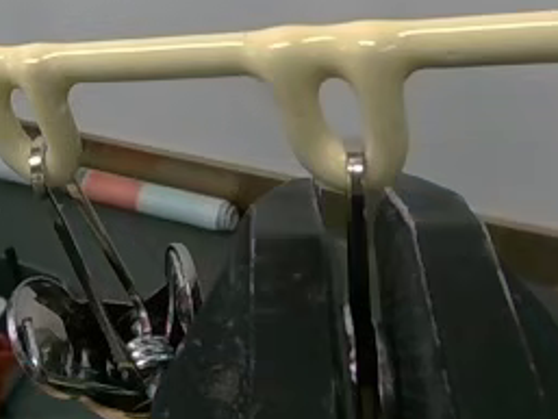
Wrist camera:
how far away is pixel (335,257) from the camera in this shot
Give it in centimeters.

Around 8.0 centimeters.

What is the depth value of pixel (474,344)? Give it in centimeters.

6.8 centimeters or so.

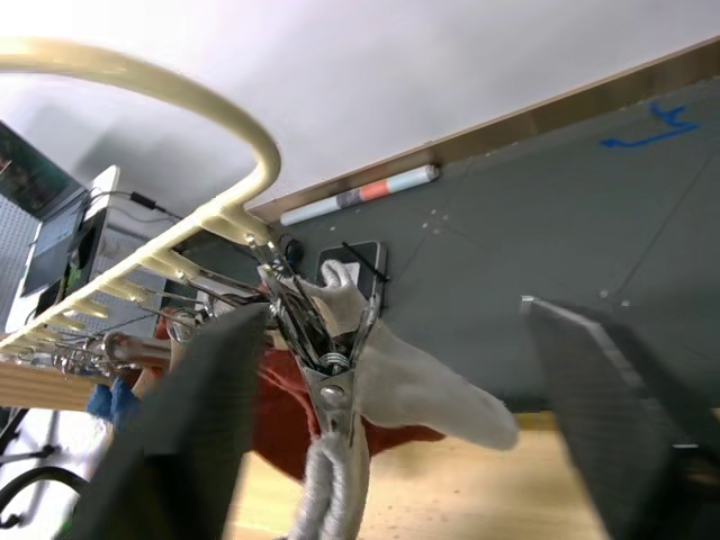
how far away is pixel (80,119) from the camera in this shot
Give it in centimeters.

Around 119.8 centimeters.

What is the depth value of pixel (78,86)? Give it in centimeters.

107.9 centimeters or so.

